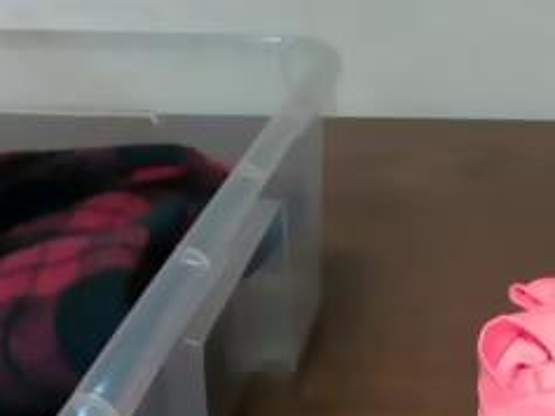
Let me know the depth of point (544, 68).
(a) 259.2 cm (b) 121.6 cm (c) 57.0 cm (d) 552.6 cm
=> c
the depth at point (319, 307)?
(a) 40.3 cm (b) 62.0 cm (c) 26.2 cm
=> a
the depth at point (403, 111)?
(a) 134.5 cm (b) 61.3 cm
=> b
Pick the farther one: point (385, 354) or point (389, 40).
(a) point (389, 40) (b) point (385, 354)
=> a
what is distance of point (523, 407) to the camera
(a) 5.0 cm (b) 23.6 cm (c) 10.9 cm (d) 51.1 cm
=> b
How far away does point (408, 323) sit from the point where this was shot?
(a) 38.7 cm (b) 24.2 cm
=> a
